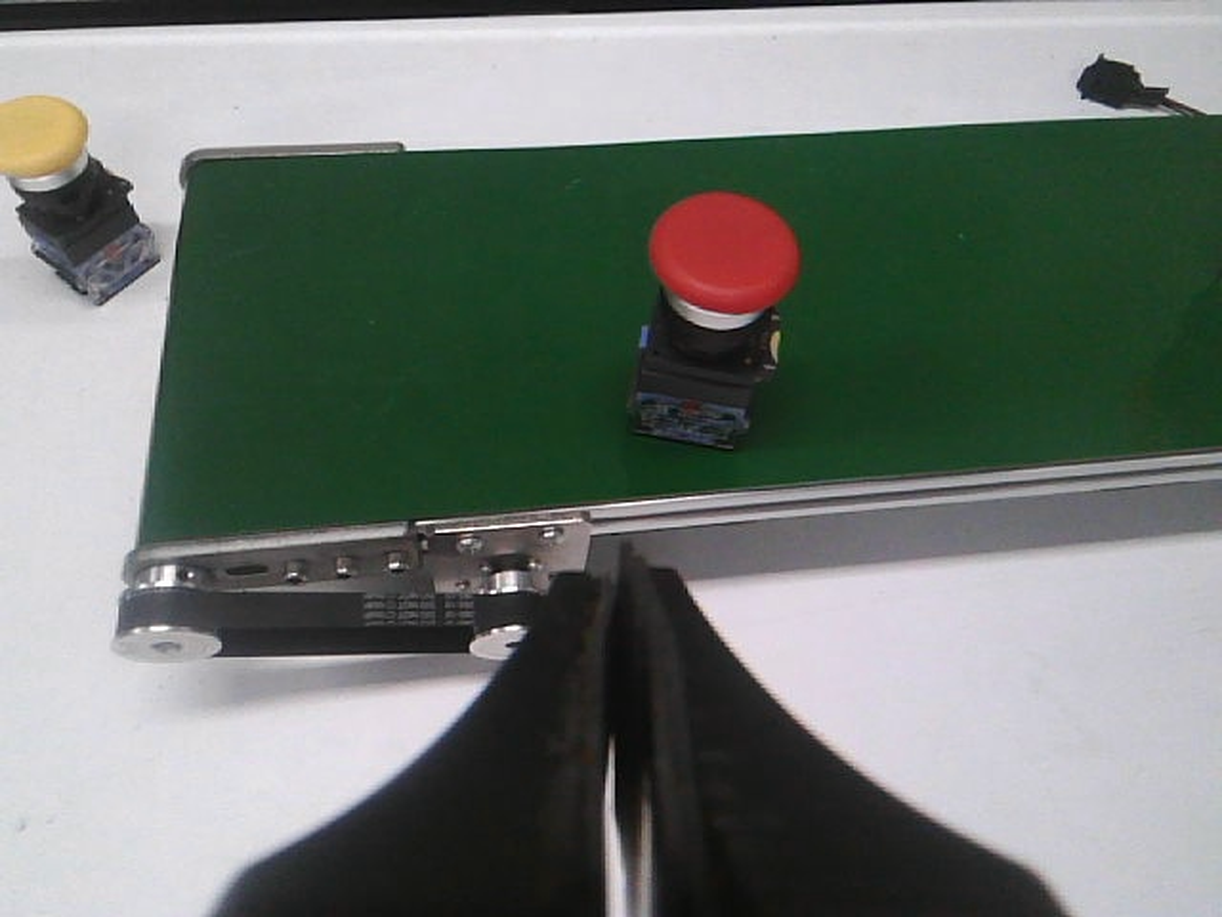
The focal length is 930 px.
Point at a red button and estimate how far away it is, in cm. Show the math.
Position in the image: (722, 249)
Edge pixels: (651, 234), (799, 271)
Apparent size = sqrt((799 - 651)**2 + (271 - 234)**2) = 153 px
Real size ~ 3.7 cm
Depth = focal length * real size / apparent size = 930 * 3.7 / 153 = 22.5 cm
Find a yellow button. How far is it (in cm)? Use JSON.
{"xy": [44, 128], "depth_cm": 33.4}
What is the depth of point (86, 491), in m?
0.34
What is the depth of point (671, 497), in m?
0.28
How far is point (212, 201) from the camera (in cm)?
32.9
